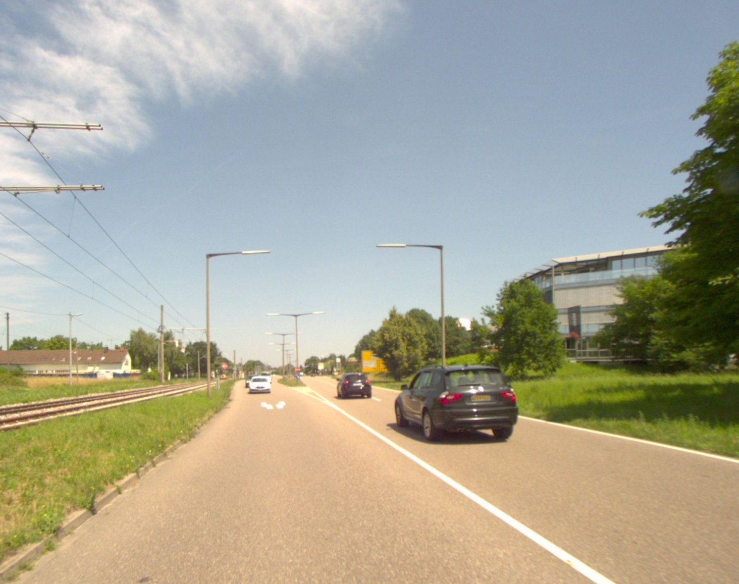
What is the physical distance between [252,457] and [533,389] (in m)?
5.55

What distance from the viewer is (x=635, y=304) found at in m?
54.0

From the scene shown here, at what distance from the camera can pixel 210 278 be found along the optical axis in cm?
2644

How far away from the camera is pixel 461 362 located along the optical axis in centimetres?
6230

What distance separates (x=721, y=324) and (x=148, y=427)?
13928mm

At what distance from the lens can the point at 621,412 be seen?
15.1 metres

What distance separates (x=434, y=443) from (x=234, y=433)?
591cm

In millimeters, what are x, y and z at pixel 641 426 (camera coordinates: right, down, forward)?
(6087, 3174, 11445)

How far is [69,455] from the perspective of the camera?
6.38m

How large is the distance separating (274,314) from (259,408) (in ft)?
112

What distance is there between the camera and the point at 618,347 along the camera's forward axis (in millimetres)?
54165

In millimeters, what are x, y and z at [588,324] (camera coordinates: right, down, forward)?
(27893, 4938, 67154)

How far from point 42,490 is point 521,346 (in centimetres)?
4407

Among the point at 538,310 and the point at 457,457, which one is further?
the point at 538,310

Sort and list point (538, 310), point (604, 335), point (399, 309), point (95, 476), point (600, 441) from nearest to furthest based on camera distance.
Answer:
point (95, 476) < point (600, 441) < point (538, 310) < point (604, 335) < point (399, 309)

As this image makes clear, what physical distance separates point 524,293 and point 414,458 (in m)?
39.9

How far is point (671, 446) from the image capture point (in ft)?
31.7

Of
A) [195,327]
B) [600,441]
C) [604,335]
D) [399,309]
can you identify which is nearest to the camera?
[600,441]

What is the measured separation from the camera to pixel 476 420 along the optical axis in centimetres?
804

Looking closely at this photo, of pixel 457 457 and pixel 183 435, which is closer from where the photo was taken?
pixel 457 457

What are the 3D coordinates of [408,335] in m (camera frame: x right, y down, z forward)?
(4.40, 5.80, 61.50)

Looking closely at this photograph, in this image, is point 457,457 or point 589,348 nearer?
point 457,457

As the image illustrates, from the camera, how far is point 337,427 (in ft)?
45.1
